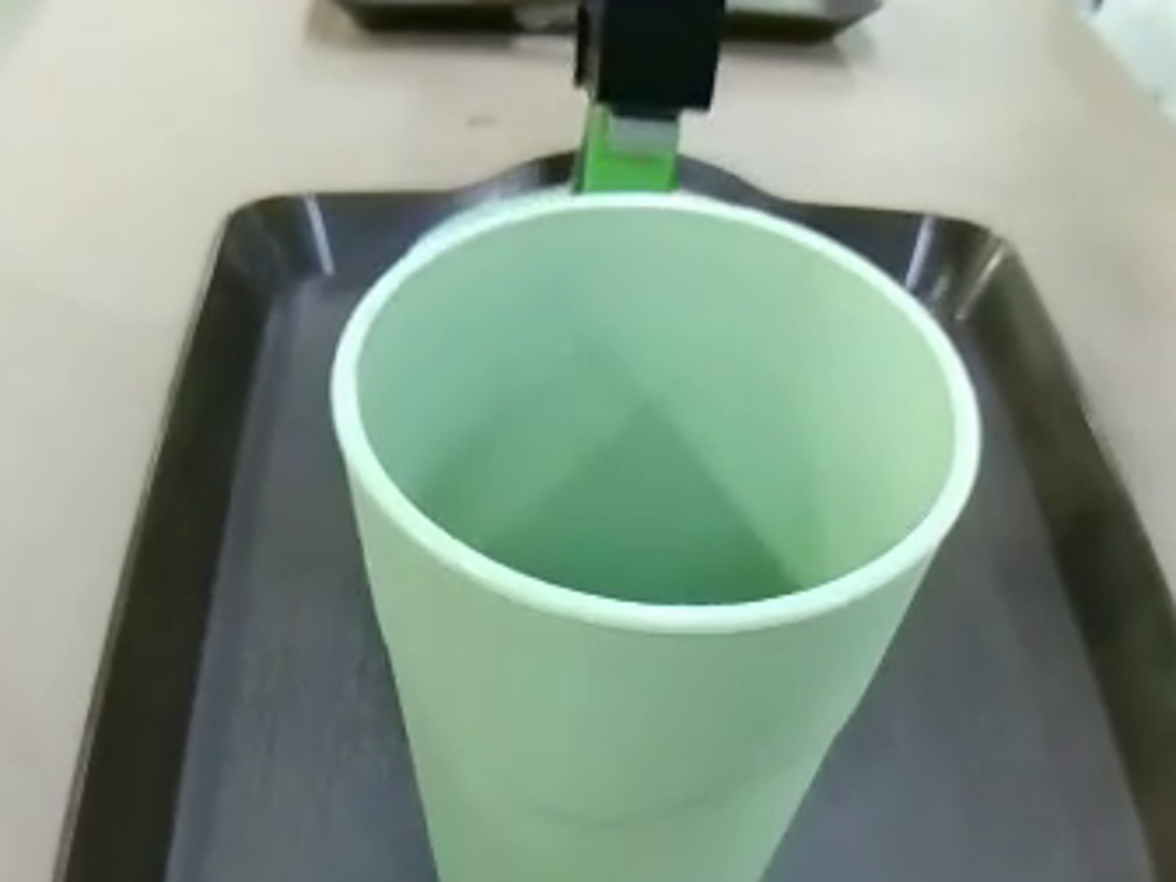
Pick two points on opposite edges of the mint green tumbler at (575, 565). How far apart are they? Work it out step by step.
Physical size ≈ 12.0 cm
Endpoints: (430, 838), (763, 215)
Size in the image = √((763 − 430)² + (838 − 215)²) = 706 px
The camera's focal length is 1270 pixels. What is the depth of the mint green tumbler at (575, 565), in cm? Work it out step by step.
Distance = focal length × physical size / size in the image = 1270 × 12.0 / 706 = 21.6 cm
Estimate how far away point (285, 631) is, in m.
0.344
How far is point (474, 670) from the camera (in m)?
0.160
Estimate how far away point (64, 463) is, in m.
0.390
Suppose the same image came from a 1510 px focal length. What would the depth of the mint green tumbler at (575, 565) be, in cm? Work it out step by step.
Distance = focal length × physical size / size in the image = 1510 × 12.0 / 706 = 25.7 cm
